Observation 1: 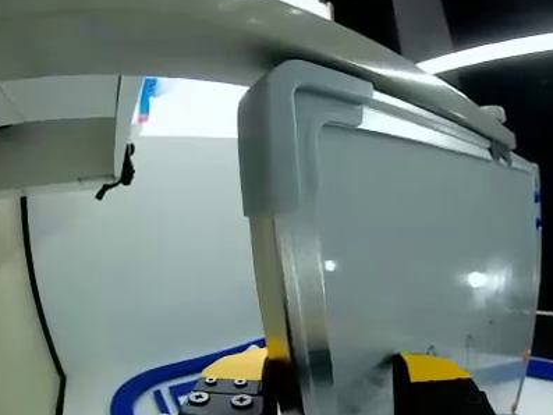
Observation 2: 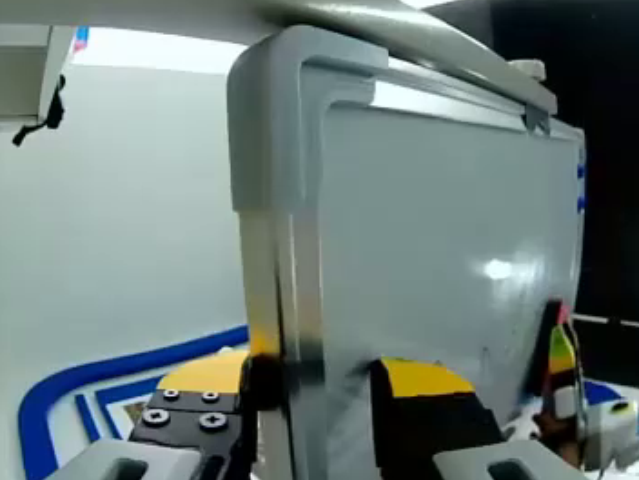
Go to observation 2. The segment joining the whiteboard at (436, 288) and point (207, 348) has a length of 1.904 m.
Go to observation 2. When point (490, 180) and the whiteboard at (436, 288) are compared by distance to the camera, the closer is the whiteboard at (436, 288).
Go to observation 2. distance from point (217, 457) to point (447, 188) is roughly 0.130 m
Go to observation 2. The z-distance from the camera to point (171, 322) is 1.799 m.
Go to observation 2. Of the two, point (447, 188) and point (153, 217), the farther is point (153, 217).
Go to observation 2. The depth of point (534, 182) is 0.251 m.
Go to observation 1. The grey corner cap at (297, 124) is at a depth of 0.093 m.
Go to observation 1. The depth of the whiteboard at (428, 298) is 0.136 m.
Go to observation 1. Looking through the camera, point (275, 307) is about 0.090 m away.
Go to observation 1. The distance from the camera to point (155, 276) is 1.501 m.
